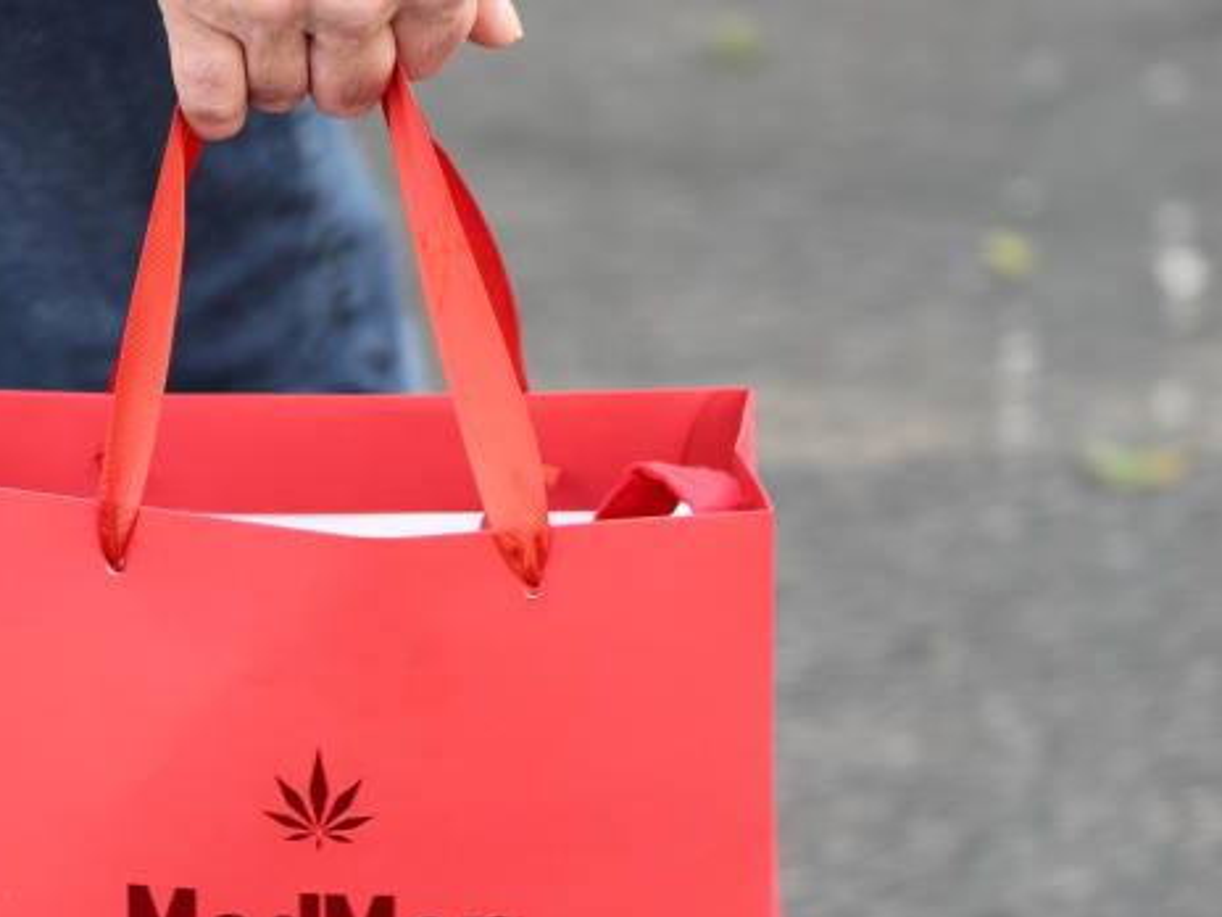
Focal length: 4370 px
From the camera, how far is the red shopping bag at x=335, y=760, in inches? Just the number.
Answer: 48.7
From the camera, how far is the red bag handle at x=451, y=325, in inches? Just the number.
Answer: 48.8
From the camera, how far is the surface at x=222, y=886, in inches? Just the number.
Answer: 49.2
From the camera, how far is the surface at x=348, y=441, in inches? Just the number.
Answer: 51.3
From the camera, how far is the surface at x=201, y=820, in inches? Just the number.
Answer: 48.9
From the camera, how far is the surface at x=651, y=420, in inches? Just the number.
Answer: 51.0
